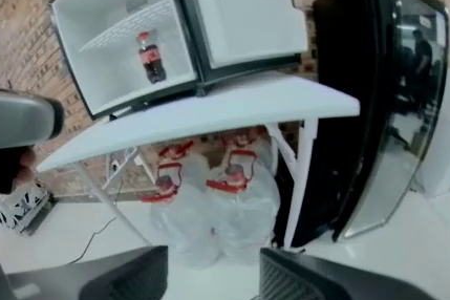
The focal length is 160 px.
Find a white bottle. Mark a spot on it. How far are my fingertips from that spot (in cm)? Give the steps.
Where the fingertips would meet: at (202, 248), depth ≈ 10.7 cm
White bottle: at (243, 193), depth ≈ 48.6 cm
Ahead = object depth - fingertip depth = 48.6 - 10.7 = 37.9 cm
Right of the fingertips ≈ 10.6 cm
Down from the fingertips ≈ 0.8 cm
Straight-line distance = √(ahead² + right² + down²) = √(37.9² + 10.6² + 0.8²) = 39.4 cm
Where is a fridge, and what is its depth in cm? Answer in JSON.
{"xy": [220, 38], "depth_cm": 26.1}
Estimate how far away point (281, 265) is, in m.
0.068
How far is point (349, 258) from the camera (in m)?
0.573
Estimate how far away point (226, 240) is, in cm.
56.3
